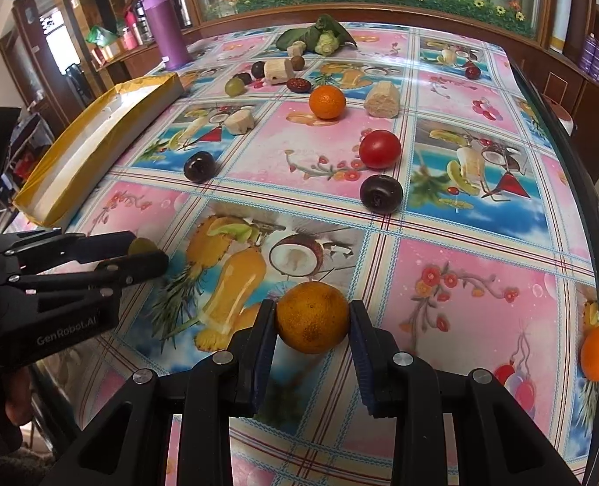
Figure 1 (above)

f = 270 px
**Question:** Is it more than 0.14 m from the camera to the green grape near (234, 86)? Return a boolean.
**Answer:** True

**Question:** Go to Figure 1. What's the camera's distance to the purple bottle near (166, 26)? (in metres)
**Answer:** 0.383 m.

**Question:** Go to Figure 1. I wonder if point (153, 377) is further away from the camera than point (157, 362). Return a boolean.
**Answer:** False

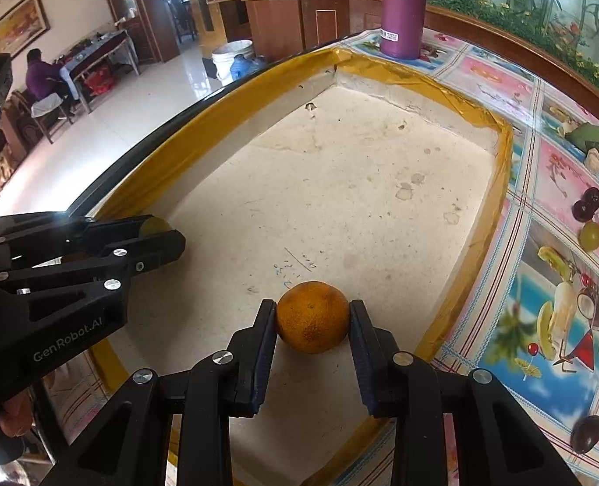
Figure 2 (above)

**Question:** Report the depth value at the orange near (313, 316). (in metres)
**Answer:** 0.102 m.

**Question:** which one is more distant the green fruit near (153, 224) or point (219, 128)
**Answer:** Point (219, 128).

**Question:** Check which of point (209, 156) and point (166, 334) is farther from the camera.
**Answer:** Point (209, 156).

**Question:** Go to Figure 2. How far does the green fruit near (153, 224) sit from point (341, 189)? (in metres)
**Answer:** 0.124 m.

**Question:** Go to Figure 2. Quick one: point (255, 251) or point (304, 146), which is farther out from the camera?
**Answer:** Point (304, 146).

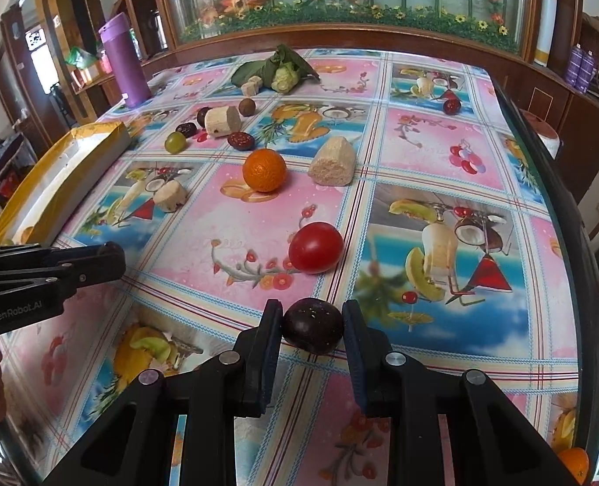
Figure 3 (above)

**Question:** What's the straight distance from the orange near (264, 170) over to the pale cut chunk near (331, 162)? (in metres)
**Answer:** 0.051 m.

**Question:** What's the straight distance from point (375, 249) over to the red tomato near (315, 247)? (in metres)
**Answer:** 0.045 m.

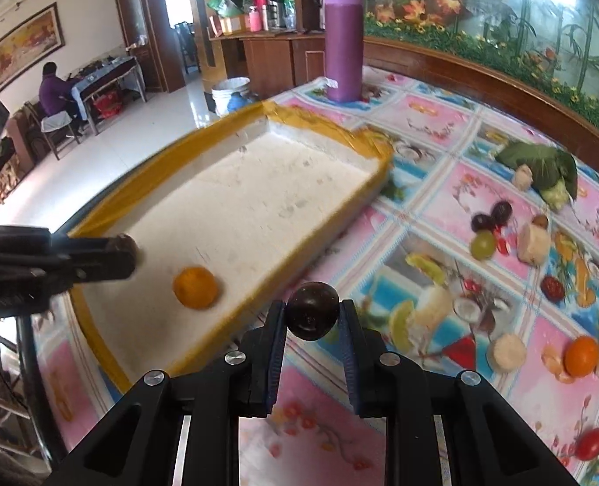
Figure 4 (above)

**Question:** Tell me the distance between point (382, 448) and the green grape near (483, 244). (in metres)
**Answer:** 0.173 m.

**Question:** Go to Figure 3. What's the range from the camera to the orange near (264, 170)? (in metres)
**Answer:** 0.195 m.

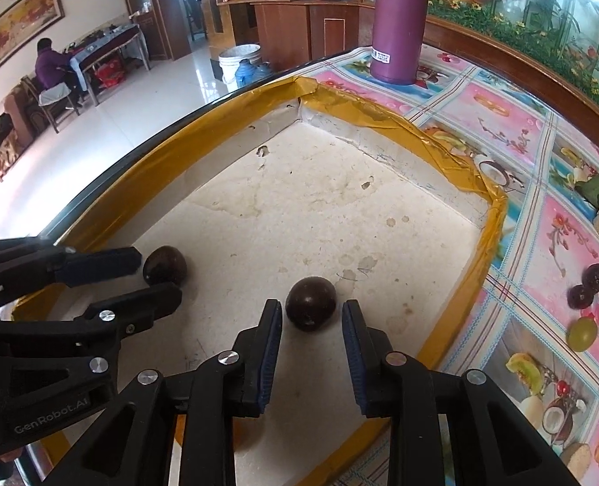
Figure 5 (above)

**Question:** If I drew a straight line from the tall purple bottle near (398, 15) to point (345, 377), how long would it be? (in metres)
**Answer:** 0.343 m.

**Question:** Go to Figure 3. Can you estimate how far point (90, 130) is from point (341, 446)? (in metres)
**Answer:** 0.516 m.

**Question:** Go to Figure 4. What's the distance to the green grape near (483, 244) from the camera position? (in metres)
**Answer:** 0.186 m.

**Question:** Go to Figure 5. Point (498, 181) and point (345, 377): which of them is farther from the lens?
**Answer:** Point (498, 181).

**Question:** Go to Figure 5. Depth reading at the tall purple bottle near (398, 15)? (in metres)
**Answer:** 0.205 m.

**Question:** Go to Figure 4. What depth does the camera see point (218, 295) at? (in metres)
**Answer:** 0.196 m.

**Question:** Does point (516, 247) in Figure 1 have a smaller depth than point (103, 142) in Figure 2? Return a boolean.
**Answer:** True

